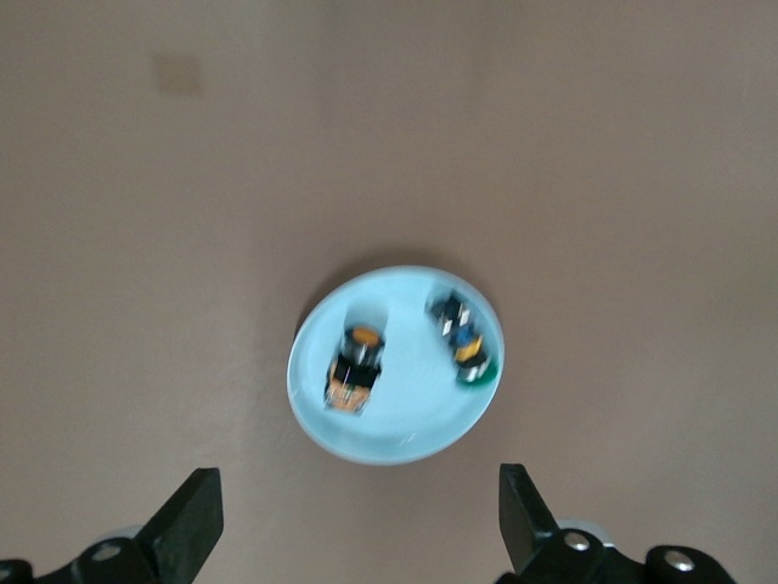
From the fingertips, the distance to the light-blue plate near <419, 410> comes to 11 in.
